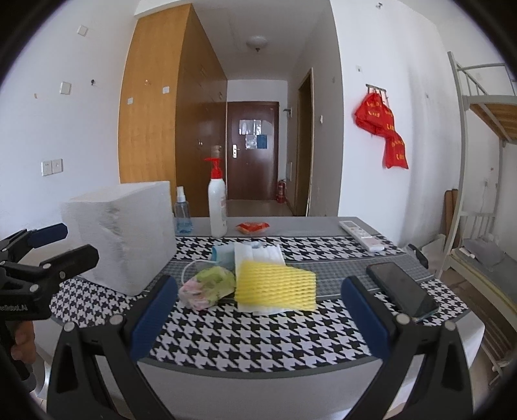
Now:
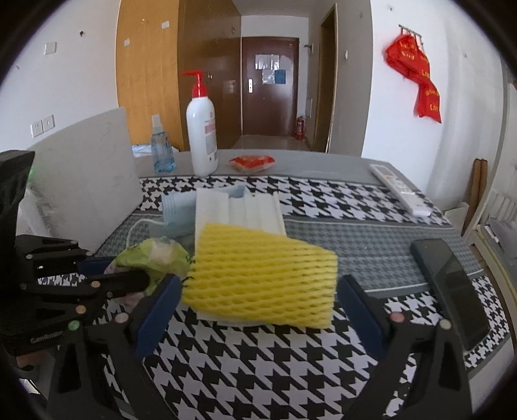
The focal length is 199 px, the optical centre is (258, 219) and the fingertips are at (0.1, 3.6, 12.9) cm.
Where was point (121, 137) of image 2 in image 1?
[166, 204]
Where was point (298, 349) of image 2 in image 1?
[301, 322]
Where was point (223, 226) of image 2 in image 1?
[253, 262]
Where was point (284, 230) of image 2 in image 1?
[285, 265]
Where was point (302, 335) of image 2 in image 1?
[302, 316]
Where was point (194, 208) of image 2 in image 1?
[233, 254]
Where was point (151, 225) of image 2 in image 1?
[200, 265]
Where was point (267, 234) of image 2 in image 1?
[278, 266]
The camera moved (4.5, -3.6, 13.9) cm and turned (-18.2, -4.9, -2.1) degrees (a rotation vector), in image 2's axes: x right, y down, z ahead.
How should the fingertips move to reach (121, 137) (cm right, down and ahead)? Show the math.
Same point in image 1: (166, 204)
Lens distortion: too large to triangulate
Estimated depth ≈ 21.1 cm
Right of the camera ≈ -19.2 cm
Down from the camera ≈ -11.6 cm
From the fingertips = (right, down, depth) - fingertips = (-19.2, -11.6, 21.1) - (0.1, 3.6, 12.9) = (-19.3, -15.2, 8.2) cm
Between the fingers? no
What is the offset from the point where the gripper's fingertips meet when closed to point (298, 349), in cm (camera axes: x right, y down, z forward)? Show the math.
Same point in image 1: (301, 322)
Lens distortion: large, but it mostly cancels out here
Without the rotation = (301, 322) rotated by (18.2, 4.9, 2.1) degrees = (311, 254)
Shift in y = 254 - 349 = -95 px
Pixels from centre = 254 - 219 = 35 px
Depth = (focal length · move down - pixels from centre · move ahead) / shift = (199 · (-3.6) - 35 · 13.9) / (-95) = (-716.4 - 486.5) / (-95) = -1202.9 / (-95) = 12.7 cm
Right of the camera ≈ 3.1 cm
Down from the camera ≈ 10.0 cm
From the fingertips = (right, down, depth) - fingertips = (3.1, 10.0, 12.7) - (0.1, 3.6, 12.9) = (3.0, 6.4, -0.2) cm
Between the fingers? no
